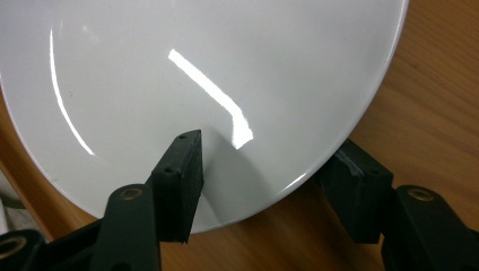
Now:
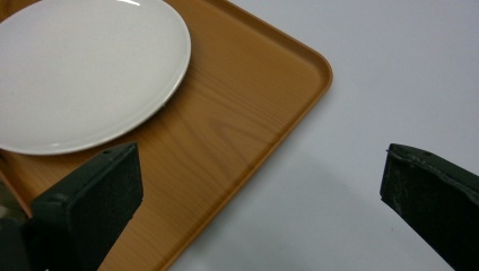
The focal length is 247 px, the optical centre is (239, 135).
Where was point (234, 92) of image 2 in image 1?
[452, 90]
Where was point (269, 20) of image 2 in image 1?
out of view
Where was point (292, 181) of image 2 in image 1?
out of view
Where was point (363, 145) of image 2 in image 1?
out of view
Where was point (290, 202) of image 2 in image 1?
out of view
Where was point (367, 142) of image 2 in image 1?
out of view
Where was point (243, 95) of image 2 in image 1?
[478, 99]
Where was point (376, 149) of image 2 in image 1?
out of view
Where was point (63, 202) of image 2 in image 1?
on the gripper
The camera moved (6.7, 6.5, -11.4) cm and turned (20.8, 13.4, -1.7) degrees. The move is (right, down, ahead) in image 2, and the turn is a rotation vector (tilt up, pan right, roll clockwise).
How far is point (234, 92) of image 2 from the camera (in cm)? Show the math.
In image 1: (452, 90)
Lens distortion: small
Without the rotation = (452, 90) rotated by (-20.8, -13.4, 1.7) degrees = (367, 186)
Disparity in x = 367 - 234 = 133 px
Pixels from centre = 367 - 239 = 128 px
Depth = (focal length * move right - pixels from centre * move ahead) / disparity = (247 * 6.7 - 128 * (-11.4)) / 133 = (1654.9 - (-1459.2)) / 133 = 3114.1 / 133 = 23.4 cm
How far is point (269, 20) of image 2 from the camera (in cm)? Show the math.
In image 1: out of view, so can't triangulate
Depth ~ 28.7 cm
